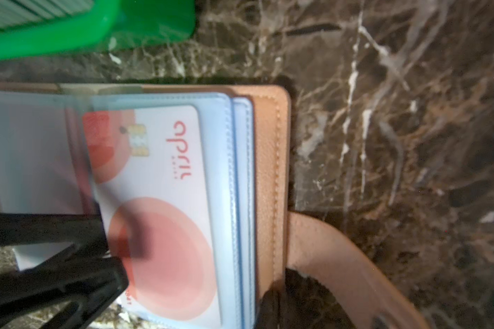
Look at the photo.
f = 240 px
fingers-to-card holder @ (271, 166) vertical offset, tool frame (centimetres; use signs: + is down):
-5.1
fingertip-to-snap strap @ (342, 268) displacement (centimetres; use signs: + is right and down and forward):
(+2.2, -2.3, -0.5)
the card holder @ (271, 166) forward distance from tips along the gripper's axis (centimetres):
0.9
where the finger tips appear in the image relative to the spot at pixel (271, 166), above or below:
below
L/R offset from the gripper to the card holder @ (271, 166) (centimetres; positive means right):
-0.2
